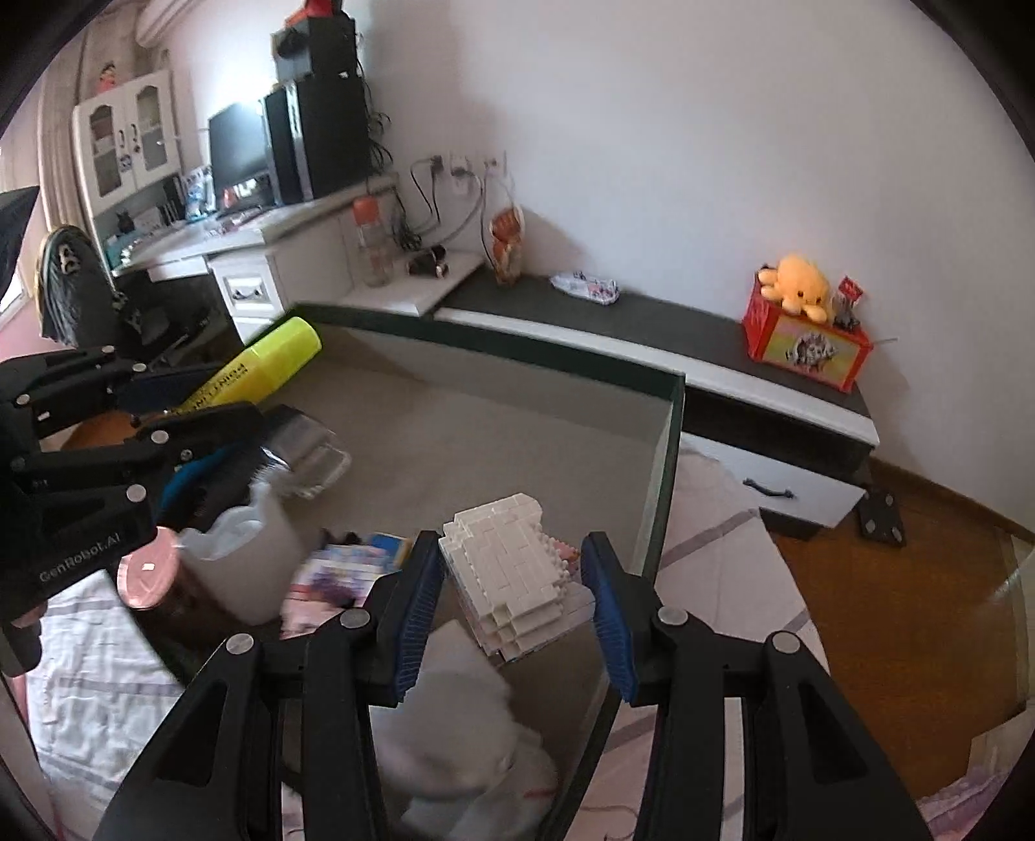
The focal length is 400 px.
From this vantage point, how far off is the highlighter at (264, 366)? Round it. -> 6 inches
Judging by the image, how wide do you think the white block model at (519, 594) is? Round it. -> 1 inch
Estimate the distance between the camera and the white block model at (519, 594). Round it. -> 4 inches
